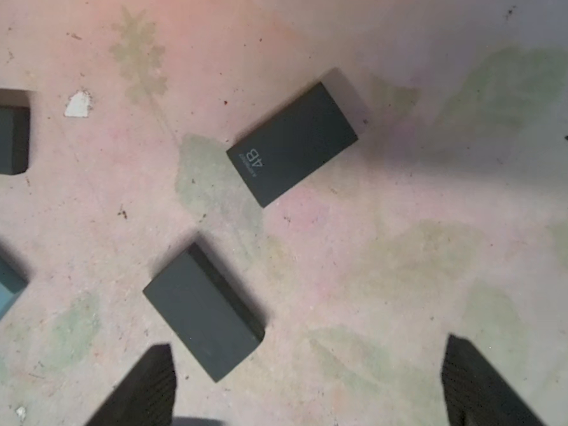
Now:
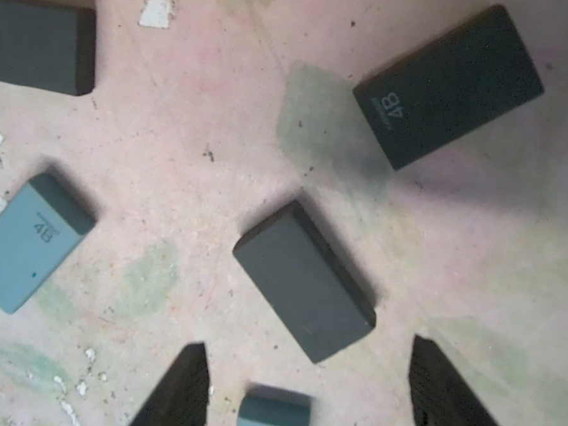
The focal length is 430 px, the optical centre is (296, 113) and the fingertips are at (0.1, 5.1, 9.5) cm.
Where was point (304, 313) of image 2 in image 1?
[204, 338]
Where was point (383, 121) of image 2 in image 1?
[249, 171]
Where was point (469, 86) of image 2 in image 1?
[306, 139]
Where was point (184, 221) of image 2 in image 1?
[103, 273]
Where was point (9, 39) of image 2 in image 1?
out of view
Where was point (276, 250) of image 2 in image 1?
[177, 283]
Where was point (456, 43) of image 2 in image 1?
[292, 110]
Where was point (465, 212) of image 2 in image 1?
[324, 236]
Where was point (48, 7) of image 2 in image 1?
out of view
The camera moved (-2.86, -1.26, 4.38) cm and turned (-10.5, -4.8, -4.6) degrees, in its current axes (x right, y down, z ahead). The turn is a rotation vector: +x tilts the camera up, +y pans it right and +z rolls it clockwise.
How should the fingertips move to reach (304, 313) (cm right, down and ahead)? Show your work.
Match in image 1: (204, 338)
Lens distortion: small
With the camera's turn undone = (204, 338) rotated by (10.5, 4.8, 4.6) degrees = (233, 237)
Shift in y = 237 - 313 = -76 px
Pixels from centre = 237 - 113 = 124 px
Depth = (focal length * move down - pixels from centre * move ahead) / shift = (430 * (-1.26) - 124 * 4.38) / (-76) = (-541.8 - 543.12) / (-76) = -1084.92 / (-76) = 14.3 cm
Right of the camera ~ 0.2 cm
Down from the camera ~ 6.1 cm
From the fingertips = (right, down, depth) - fingertips = (0.2, 6.1, 14.3) - (0.1, 5.1, 9.5) = (0.1, 1.0, 4.8) cm
Would the fingertips close on that exact spot? no
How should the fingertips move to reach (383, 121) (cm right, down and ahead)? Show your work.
Match in image 1: (249, 171)
Lens distortion: small
With the camera's turn undone = (249, 171) rotated by (10.5, 4.8, 4.6) degrees = (284, 89)
Shift in x = 284 - 383 = -99 px
Pixels from centre = 284 - 296 = -12 px
Depth = (focal length * move right - pixels from centre * move ahead) / shift = (430 * (-2.86) - (-12) * 4.38) / (-99) = (-1229.8 - (-52.56)) / (-99) = -1177.24 / (-99) = 11.9 cm
Right of the camera = (x - centre x) * depth / focal length = (383 - 296) * 11.9 / 430 = 2.4 cm
Down from the camera = (y - centre y) * depth / focal length = (121 - 113) * 11.9 / 430 = 0.2 cm
From the fingertips = (right, down, depth) - fingertips = (2.4, 0.2, 11.9) - (0.1, 5.1, 9.5) = (2.3, -4.9, 2.4) cm
Would the fingertips close on that exact spot? no
